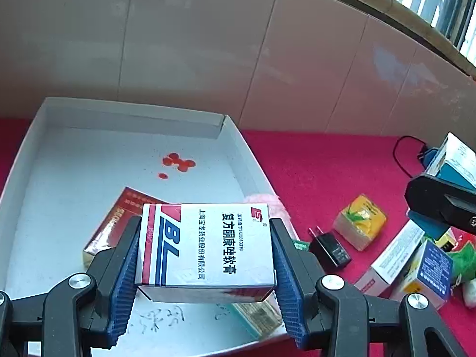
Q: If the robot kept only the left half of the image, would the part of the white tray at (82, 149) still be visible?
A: yes
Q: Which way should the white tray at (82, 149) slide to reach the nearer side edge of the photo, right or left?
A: left
